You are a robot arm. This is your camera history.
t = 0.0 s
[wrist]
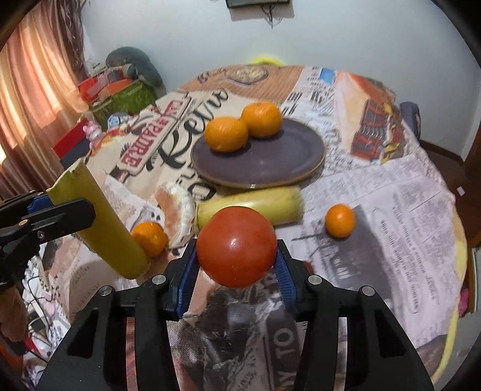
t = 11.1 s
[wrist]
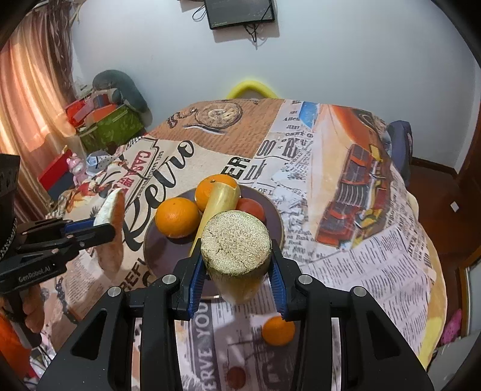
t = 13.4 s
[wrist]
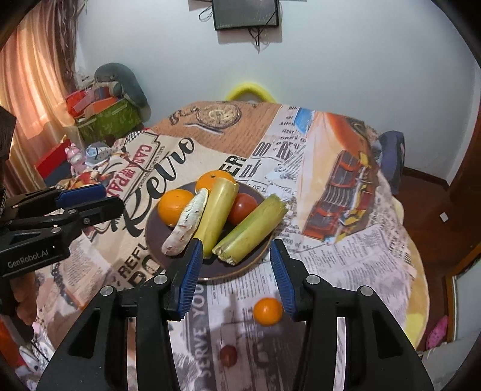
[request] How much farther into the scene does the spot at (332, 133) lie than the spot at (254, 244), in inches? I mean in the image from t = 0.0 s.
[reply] 7.0 in
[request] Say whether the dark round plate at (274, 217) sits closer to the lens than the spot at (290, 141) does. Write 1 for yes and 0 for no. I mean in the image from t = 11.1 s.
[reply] 1
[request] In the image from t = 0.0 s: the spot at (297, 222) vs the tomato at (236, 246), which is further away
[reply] The spot at (297, 222)
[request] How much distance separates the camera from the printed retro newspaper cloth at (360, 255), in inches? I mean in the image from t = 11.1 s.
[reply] 7.6 in
